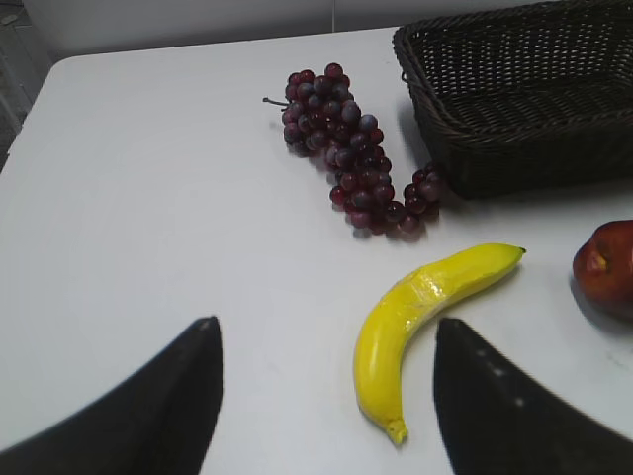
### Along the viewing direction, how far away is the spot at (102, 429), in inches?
About 2.8 inches from the camera.

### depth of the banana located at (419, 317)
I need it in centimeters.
Its depth is about 36.6 centimeters.

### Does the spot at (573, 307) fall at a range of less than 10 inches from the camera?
No

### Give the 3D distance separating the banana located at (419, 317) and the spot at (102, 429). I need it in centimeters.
That's roughly 31.6 centimeters.

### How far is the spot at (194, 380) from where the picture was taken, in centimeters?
It's 9.8 centimeters away.

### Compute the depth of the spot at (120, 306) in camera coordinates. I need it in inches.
Its depth is about 16.2 inches.

